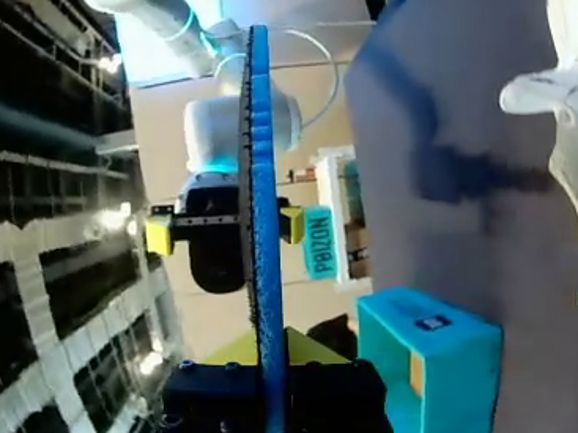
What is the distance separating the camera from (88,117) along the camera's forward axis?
511.7 centimetres

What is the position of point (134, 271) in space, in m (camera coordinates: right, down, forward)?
(-3.177, 1.169, 6.309)

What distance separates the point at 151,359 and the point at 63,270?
3166 millimetres

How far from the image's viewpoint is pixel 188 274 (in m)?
2.449

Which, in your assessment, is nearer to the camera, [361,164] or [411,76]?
[411,76]

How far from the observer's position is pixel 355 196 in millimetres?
2066

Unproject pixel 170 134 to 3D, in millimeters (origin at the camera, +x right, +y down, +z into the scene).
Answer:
(-806, -556, 2127)

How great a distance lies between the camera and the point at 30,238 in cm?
364.5

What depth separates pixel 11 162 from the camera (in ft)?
11.125

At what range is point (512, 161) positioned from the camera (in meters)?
0.357

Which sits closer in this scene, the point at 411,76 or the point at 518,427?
the point at 518,427

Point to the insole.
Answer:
(260, 290)

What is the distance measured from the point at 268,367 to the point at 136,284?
690.9 cm

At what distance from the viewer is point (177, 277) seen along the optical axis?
245.1 centimetres

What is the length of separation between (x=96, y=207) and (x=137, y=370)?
3405mm

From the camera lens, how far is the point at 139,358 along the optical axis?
5.944m

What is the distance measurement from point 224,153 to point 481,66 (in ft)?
1.255
